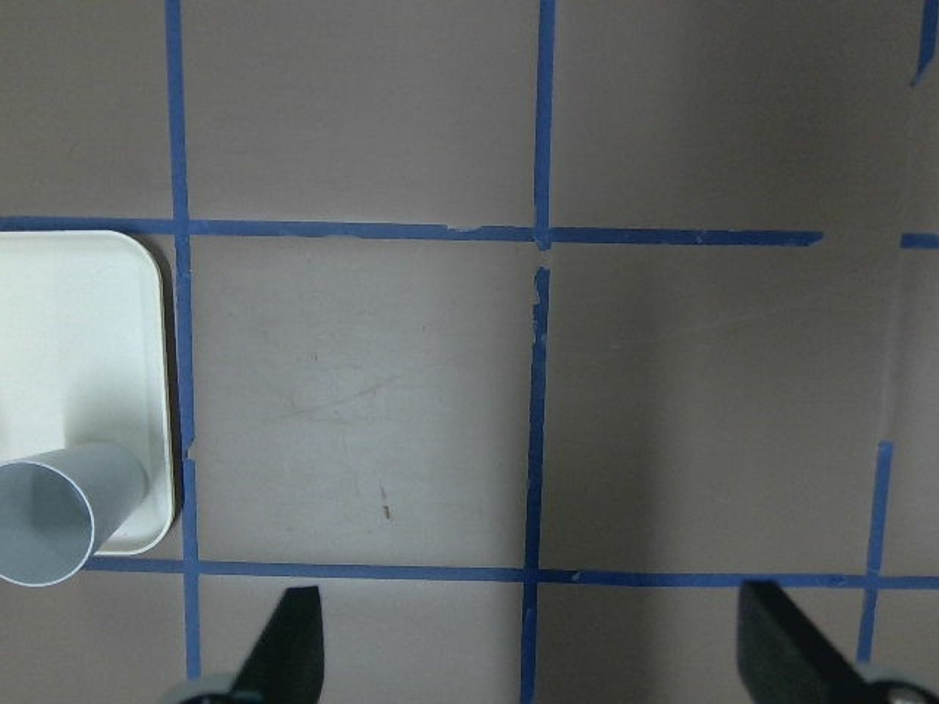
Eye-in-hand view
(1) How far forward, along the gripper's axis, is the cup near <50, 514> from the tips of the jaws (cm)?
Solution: 28.1 centimeters
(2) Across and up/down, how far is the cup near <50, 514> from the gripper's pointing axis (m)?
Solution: left by 0.295 meters, then down by 0.081 meters
